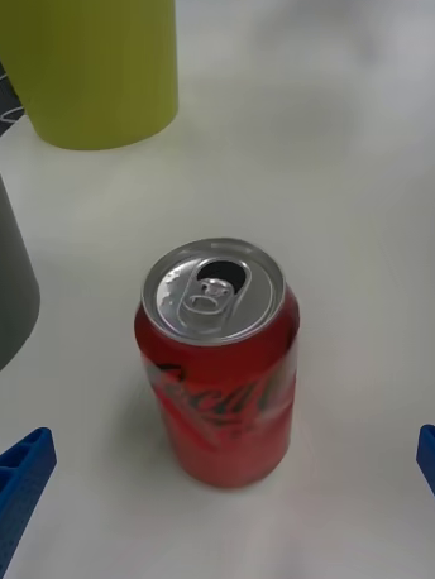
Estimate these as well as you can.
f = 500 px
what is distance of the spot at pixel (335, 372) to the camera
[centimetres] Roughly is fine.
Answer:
30 centimetres.
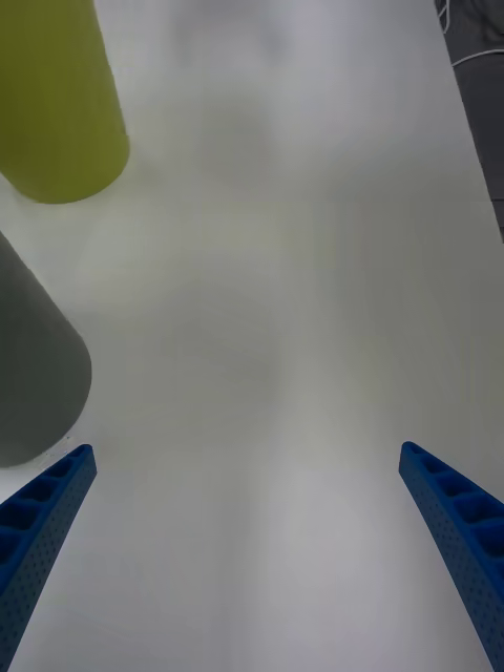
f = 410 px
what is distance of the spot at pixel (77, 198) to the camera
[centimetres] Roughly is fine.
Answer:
50 centimetres.
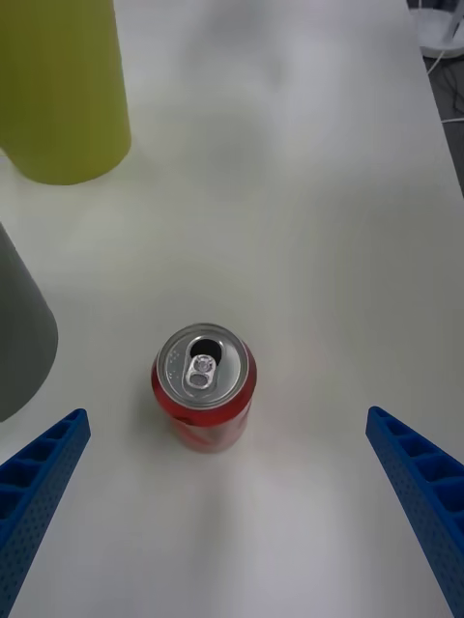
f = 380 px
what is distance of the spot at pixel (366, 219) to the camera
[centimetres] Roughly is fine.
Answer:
45 centimetres.
